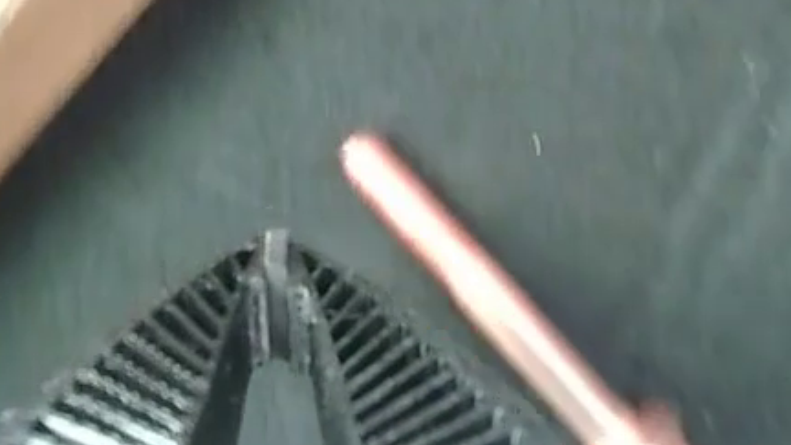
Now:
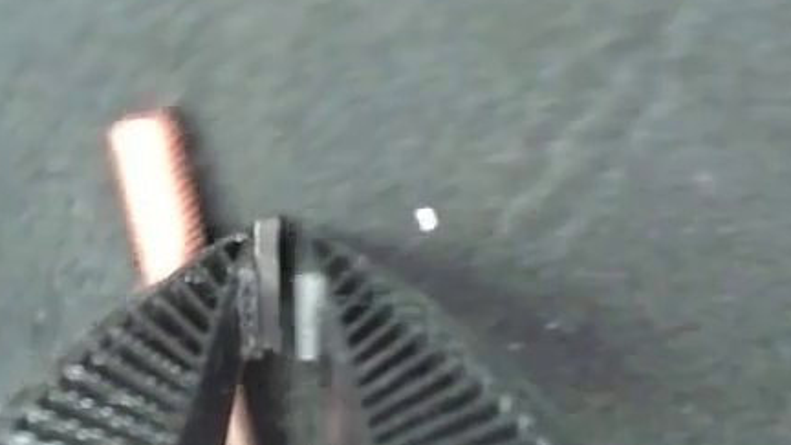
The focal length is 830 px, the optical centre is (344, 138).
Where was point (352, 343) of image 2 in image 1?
on the gripper
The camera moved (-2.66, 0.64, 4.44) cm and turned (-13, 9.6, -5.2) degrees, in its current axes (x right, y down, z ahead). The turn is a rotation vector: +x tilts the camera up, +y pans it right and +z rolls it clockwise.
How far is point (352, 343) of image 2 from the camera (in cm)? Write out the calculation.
Same point in image 1: it moves with the camera, so can't triangulate
Depth by eye ≈ 10.0 cm
